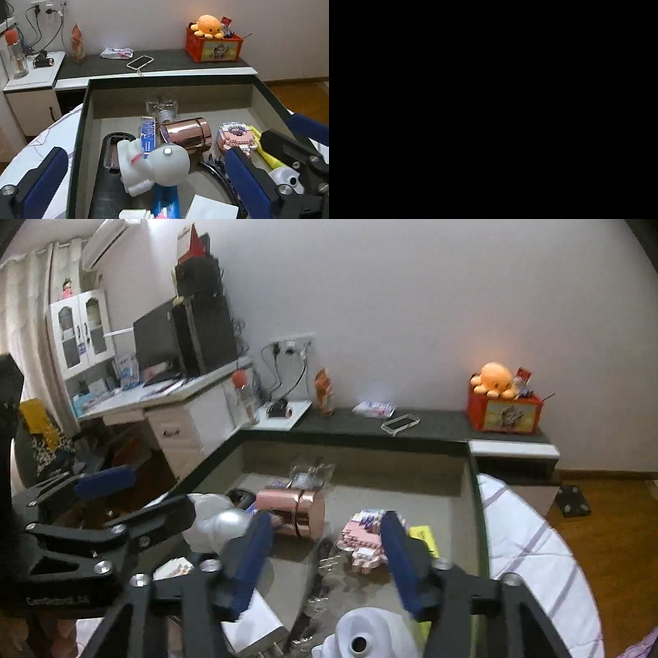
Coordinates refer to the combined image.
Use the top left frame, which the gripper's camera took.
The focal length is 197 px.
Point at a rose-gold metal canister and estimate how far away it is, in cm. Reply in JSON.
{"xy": [186, 134], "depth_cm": 20.6}
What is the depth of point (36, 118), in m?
0.95
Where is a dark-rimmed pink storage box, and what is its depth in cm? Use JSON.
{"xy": [78, 154], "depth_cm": 17.8}
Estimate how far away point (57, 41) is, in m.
1.10
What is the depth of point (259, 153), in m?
0.23
